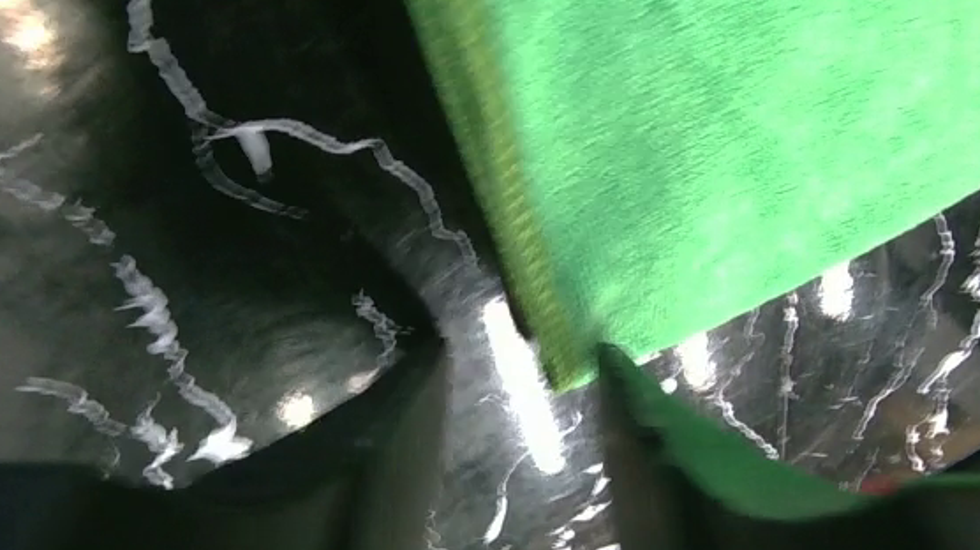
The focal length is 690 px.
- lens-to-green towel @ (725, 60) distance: 120 millimeters
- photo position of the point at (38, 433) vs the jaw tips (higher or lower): lower
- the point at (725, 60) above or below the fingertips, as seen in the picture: above
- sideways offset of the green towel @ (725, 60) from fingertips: right 37 millimeters
